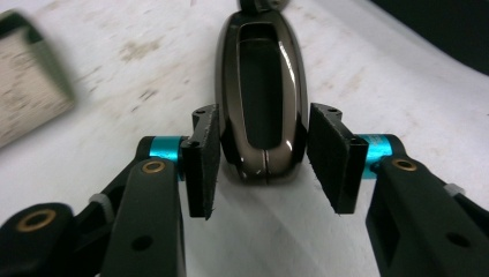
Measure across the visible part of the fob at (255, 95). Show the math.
Actual size ≈ 3.6 cm
Opposite edges: (217, 99), (304, 91)
Apparent size = √((304 − 217)² + (99 − 91)²) = 87 px
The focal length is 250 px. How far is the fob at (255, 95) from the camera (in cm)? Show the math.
Depth = focal length × actual size / apparent size = 250 × 3.6 / 87 = 10.3 cm
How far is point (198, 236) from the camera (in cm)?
10.3
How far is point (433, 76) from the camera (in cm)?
12.7
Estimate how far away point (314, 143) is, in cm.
9.5
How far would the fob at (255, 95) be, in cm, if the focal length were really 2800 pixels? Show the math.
Depth = focal length × actual size / apparent size = 2800 × 3.6 / 87 = 115.9 cm
